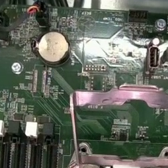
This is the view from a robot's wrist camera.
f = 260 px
camera range to the surface at 156,53: 16.4 cm.
depth to the surface at 113,113: 17.2 cm.
the surface at 108,75 depth estimate: 17.7 cm.
dist the surface at 115,27 to the surface at 108,75: 3.4 cm.
